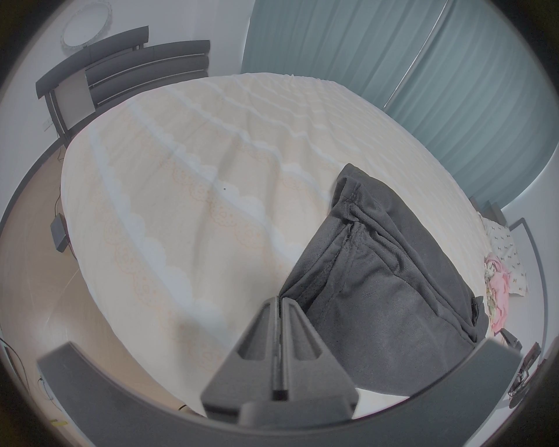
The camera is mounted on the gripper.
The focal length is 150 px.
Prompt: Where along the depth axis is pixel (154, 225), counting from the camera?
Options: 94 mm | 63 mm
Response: 94 mm

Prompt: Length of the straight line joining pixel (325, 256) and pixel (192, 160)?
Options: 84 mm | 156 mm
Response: 156 mm

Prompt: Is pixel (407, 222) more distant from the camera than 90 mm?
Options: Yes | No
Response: Yes

